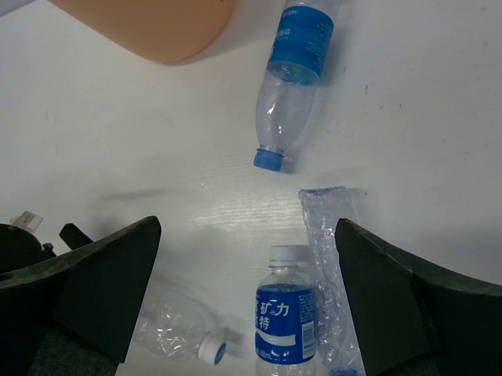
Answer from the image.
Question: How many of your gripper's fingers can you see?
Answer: You can see two gripper fingers.

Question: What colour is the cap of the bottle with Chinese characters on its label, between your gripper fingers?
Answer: White

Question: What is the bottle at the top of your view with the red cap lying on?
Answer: A white surface, but its cap is blue.

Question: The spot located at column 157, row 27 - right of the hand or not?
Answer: no

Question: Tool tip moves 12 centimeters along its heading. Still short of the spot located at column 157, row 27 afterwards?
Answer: yes

